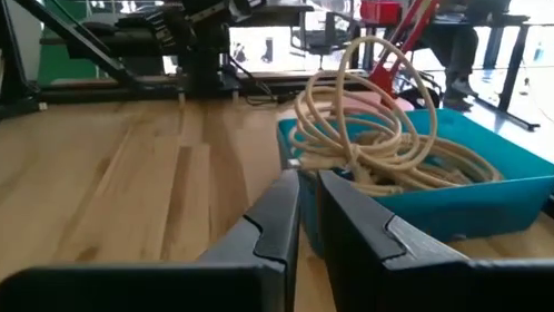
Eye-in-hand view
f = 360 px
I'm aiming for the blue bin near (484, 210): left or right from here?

right

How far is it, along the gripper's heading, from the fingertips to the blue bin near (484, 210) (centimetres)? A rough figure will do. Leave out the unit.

19

